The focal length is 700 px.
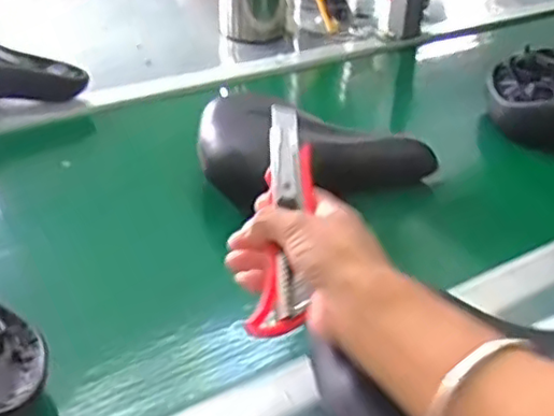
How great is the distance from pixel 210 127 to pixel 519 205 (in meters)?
0.52

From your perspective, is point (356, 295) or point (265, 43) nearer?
point (356, 295)

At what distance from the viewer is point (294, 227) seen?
39.9 centimetres

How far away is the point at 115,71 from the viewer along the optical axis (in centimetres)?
103.2

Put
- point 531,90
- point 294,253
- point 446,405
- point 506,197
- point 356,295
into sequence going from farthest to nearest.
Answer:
point 506,197 → point 531,90 → point 294,253 → point 356,295 → point 446,405

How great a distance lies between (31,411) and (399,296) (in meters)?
0.24

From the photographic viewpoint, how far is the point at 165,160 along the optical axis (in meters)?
0.87

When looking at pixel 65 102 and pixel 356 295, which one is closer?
pixel 356 295

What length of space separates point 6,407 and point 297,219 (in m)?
0.20

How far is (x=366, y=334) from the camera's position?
0.35 metres

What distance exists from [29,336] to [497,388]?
33.2cm

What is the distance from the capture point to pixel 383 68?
120.2 centimetres

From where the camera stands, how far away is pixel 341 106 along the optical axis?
4.222 feet

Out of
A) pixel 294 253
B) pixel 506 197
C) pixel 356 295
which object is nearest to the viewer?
pixel 356 295

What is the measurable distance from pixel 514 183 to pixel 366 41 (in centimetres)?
36.2

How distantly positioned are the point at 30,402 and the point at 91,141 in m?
0.52

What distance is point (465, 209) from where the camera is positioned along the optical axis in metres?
1.10

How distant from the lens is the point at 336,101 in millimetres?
1280

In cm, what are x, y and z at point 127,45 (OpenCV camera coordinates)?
(-23.4, -25.5, 108.9)

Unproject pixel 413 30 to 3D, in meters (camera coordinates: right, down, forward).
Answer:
(0.226, -0.294, 1.146)

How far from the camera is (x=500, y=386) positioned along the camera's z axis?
0.30 metres

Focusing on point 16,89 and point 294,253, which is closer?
point 294,253

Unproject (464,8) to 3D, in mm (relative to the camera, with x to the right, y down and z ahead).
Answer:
(521, -557, 1926)
